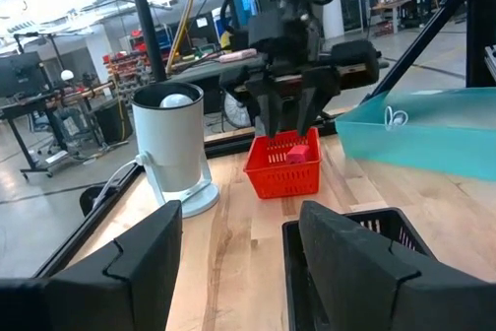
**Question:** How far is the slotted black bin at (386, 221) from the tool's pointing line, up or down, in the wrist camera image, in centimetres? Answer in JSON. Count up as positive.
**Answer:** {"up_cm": -10.7}

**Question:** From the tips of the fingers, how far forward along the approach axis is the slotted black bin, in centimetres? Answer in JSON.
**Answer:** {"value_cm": 17.1}

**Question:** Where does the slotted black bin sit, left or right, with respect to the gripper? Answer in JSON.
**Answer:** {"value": "right"}

